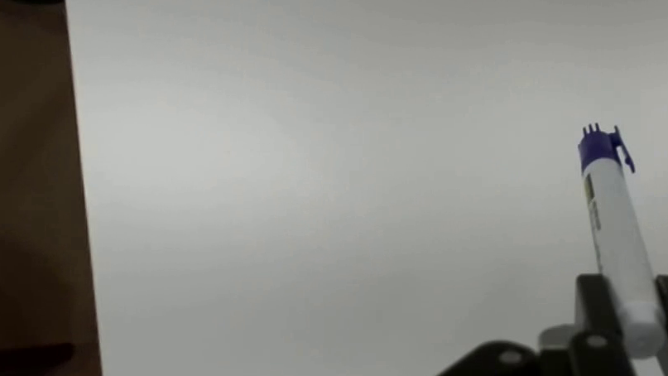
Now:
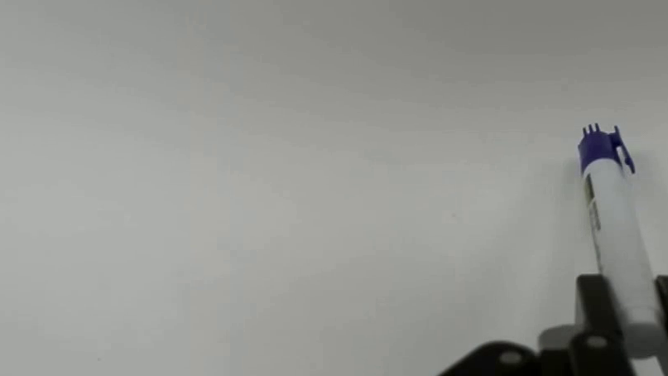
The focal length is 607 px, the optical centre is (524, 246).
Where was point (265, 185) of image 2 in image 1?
[322, 48]
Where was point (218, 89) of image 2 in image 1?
out of view
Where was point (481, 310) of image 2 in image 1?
[454, 135]
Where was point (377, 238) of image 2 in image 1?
[392, 86]
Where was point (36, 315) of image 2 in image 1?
[185, 124]
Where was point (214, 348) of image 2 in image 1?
[295, 149]
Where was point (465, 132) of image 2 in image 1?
[450, 18]
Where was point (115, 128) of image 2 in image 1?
[223, 3]
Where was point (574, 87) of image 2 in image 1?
out of view
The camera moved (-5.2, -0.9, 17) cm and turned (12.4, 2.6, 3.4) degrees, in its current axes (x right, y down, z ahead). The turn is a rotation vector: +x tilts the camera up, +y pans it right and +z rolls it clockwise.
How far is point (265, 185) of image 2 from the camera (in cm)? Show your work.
In image 1: (322, 48)
Lens distortion: small
Corrected for the turn = (322, 48) rotated by (-12.4, -2.6, -3.4) degrees = (293, 196)
Parallax in x = 293 - 265 = 28 px
Pixels from centre = 293 - 524 = -231 px
Depth = (focal length * move right - pixels from centre * move ahead) / parallax = (607 * (-5.2) - (-231) * 17) / 28 = (-3156.4 - (-3927)) / 28 = 770.6 / 28 = 27.5 cm
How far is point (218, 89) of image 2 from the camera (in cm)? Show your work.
In image 1: out of view, so can't triangulate
Depth ≈ 29.9 cm
